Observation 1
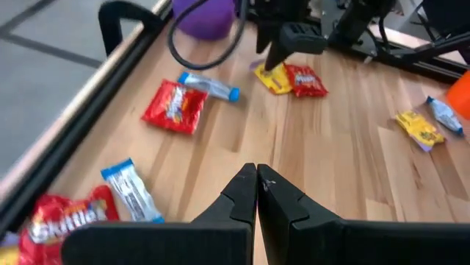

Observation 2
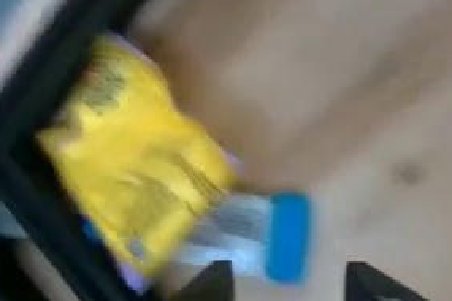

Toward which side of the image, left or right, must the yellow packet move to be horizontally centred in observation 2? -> right
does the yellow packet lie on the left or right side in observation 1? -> right
